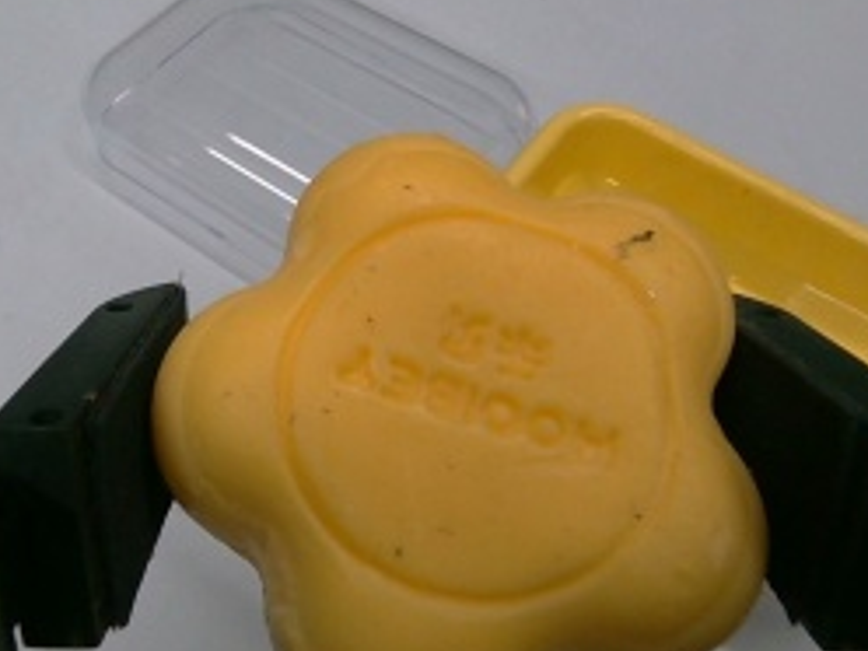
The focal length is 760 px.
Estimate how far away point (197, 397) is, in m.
0.064
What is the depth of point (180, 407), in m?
0.066
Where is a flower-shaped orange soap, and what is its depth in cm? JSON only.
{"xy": [460, 428], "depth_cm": 6.1}
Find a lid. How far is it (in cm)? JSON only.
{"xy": [302, 99], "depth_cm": 26.4}
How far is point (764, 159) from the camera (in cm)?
25.6
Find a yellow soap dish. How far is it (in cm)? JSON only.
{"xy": [848, 264], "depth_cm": 20.0}
